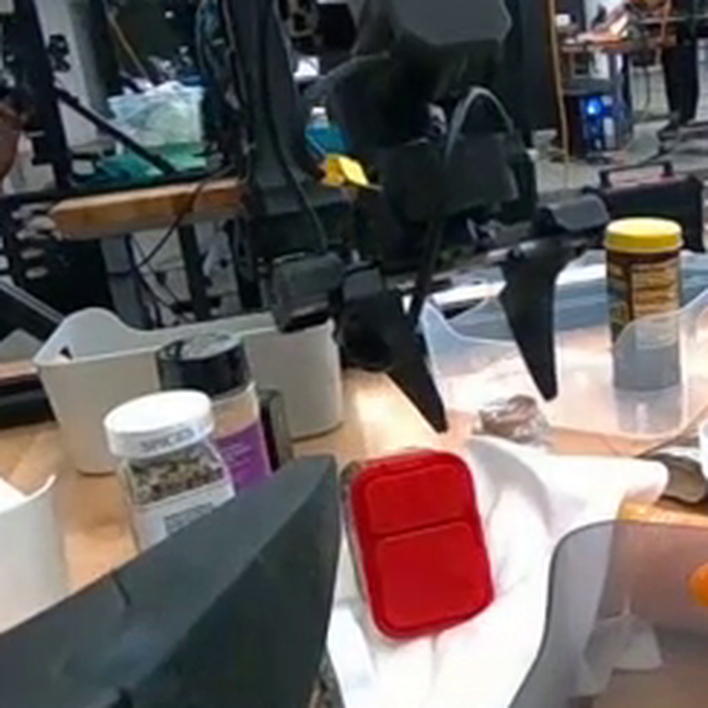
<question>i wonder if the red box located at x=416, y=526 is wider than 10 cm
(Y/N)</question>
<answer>N.</answer>
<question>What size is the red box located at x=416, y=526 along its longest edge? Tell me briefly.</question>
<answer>The real-world length of the red box located at x=416, y=526 comes to approximately 7.0 cm.</answer>
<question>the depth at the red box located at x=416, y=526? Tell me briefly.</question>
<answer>Along the camera's viewing axis, the red box located at x=416, y=526 is 35.9 cm out.</answer>
